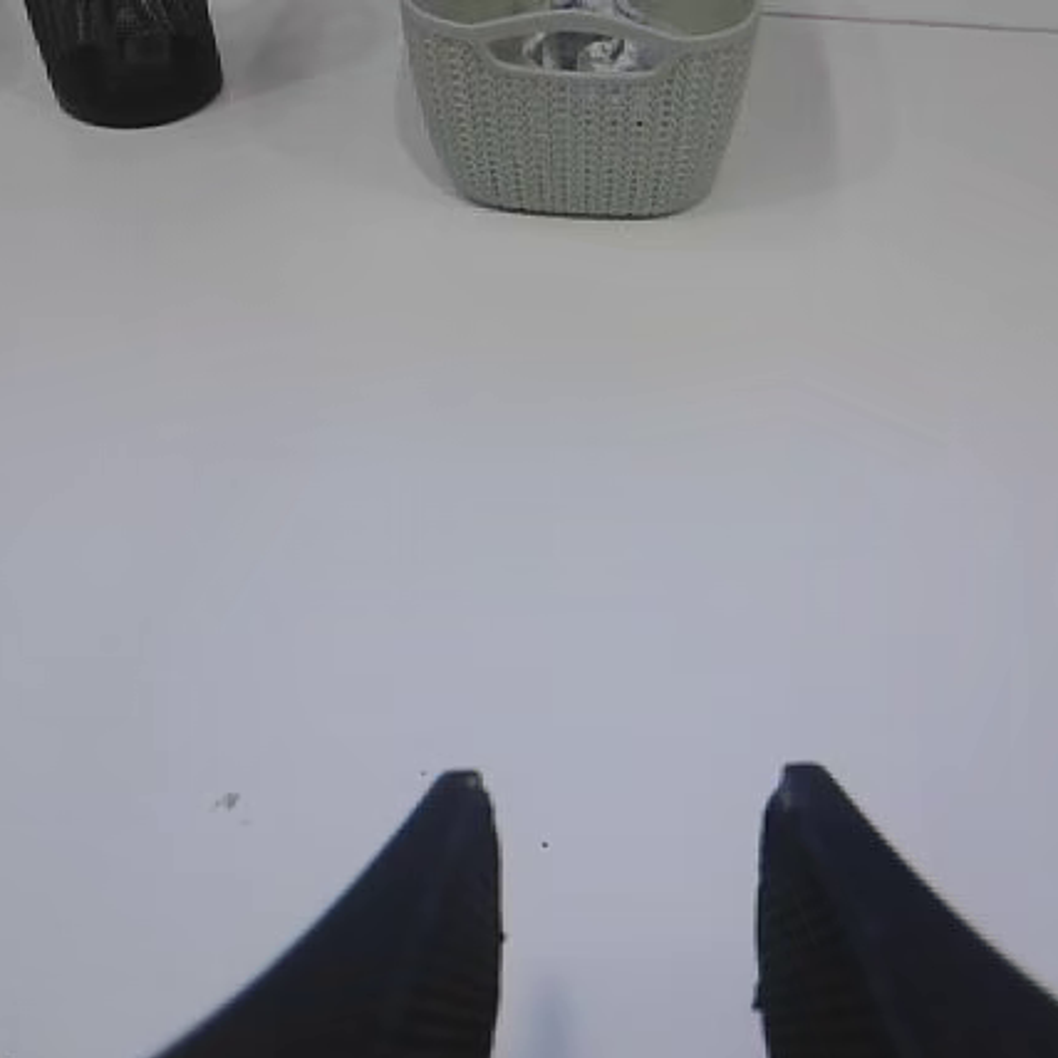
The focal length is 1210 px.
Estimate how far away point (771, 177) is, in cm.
57.7
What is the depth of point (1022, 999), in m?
0.078
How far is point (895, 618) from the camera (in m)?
0.413
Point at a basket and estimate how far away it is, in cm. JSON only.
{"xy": [529, 137], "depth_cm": 51.2}
